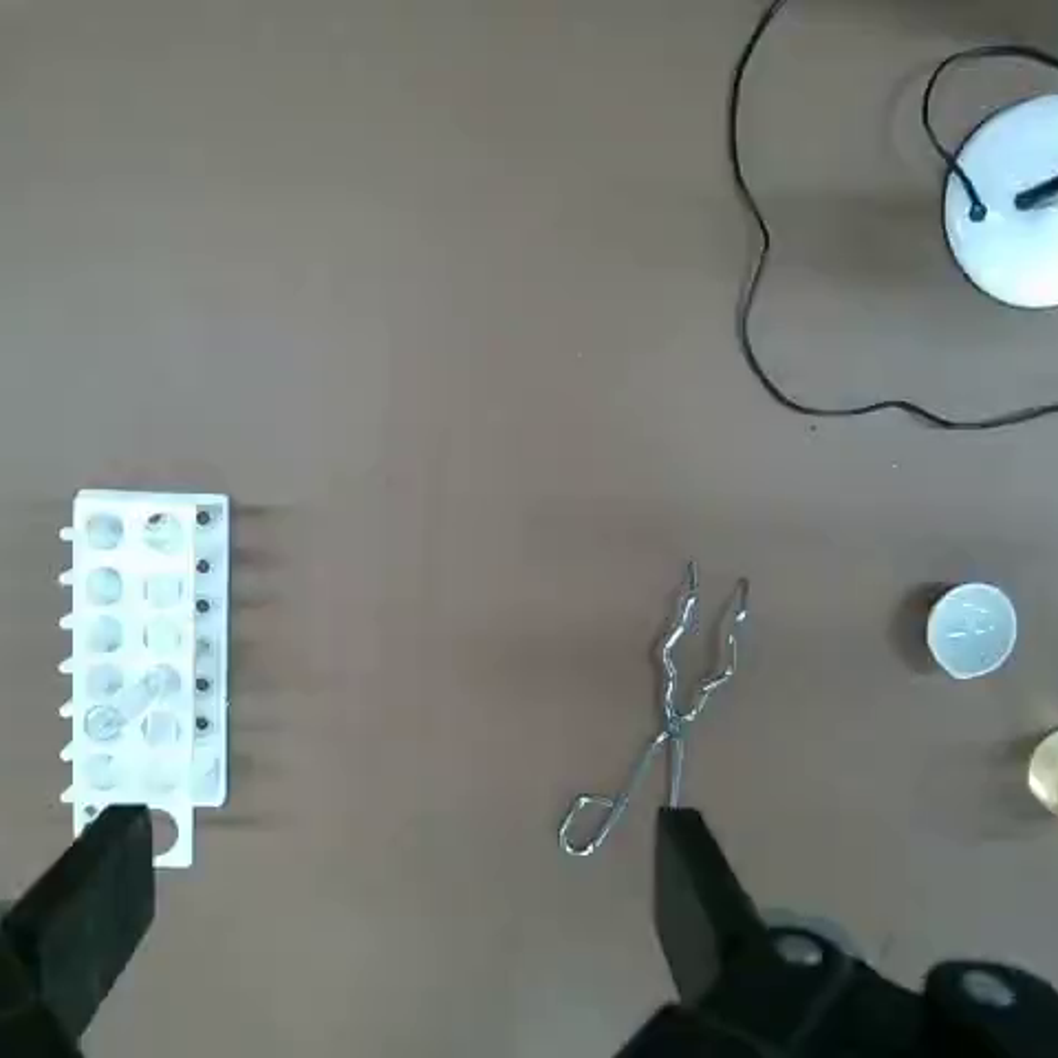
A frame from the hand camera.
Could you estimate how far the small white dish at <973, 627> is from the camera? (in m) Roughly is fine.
I'd say 0.60 m.
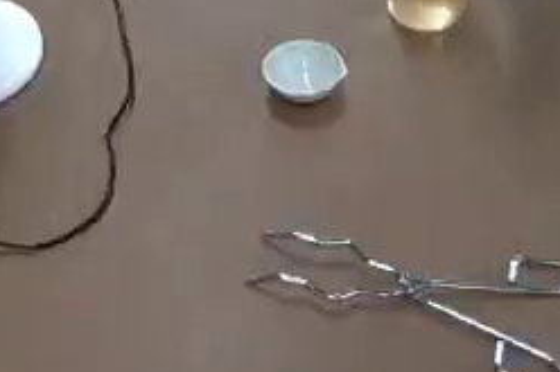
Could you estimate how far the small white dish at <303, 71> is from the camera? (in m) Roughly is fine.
I'd say 0.72 m.
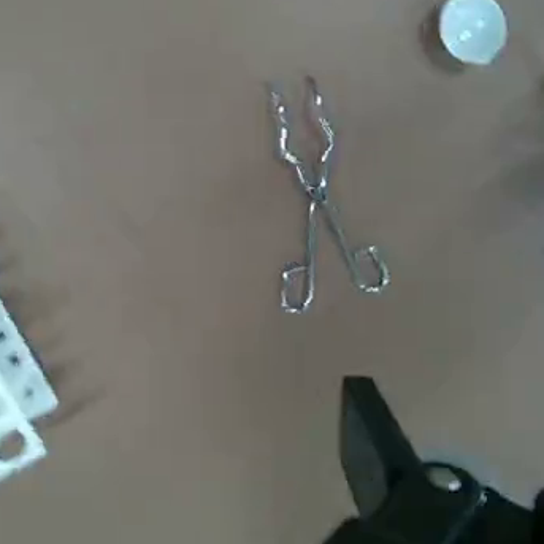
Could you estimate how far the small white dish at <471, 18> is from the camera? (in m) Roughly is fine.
I'd say 0.59 m.
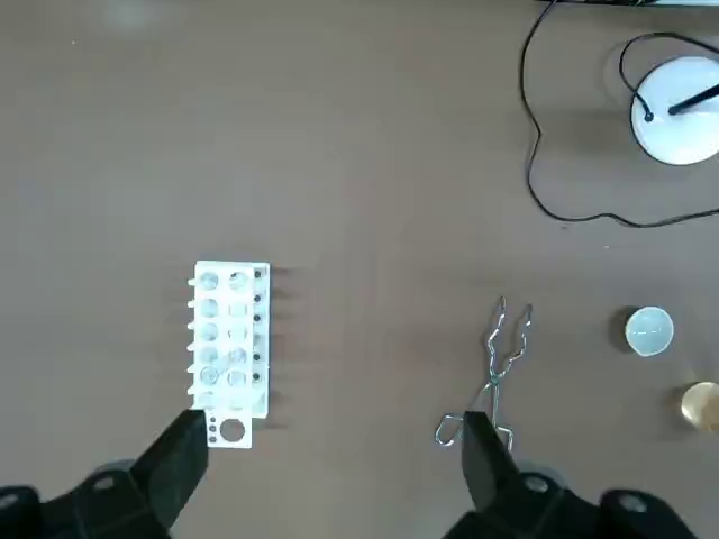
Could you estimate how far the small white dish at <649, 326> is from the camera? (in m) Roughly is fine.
I'd say 0.59 m.
